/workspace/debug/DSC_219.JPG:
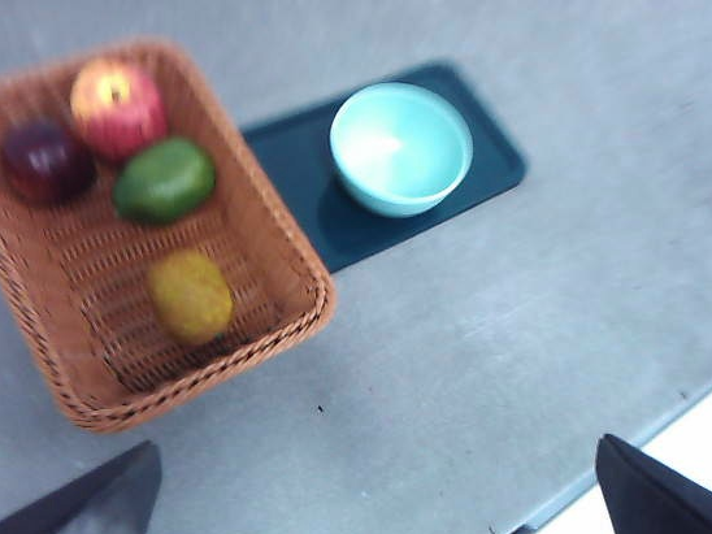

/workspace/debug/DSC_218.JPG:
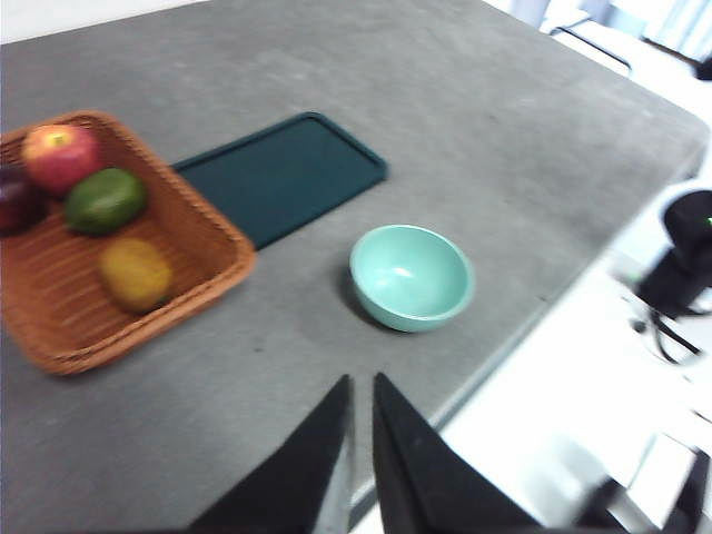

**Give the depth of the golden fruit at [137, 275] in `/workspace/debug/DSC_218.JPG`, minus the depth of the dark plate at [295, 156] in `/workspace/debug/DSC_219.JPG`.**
-11.5 centimetres

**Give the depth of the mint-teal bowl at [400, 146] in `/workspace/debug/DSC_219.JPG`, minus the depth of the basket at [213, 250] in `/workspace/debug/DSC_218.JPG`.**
7.8 centimetres

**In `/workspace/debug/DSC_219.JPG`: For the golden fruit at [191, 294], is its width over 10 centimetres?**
No

